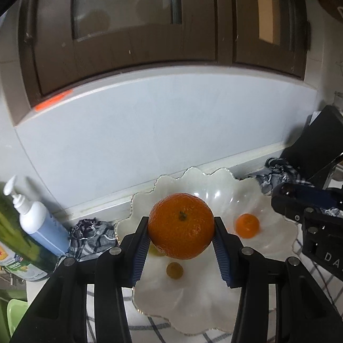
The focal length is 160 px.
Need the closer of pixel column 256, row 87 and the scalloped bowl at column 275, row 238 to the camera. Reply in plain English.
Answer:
Checking pixel column 256, row 87 against the scalloped bowl at column 275, row 238, the one with less depth is the scalloped bowl at column 275, row 238.
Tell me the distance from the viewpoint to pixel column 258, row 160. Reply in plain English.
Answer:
Pixel column 258, row 160 has a depth from the camera of 38.6 centimeters.
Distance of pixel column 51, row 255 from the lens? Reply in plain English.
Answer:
Relative to the camera, pixel column 51, row 255 sits at a depth of 22.5 centimeters.
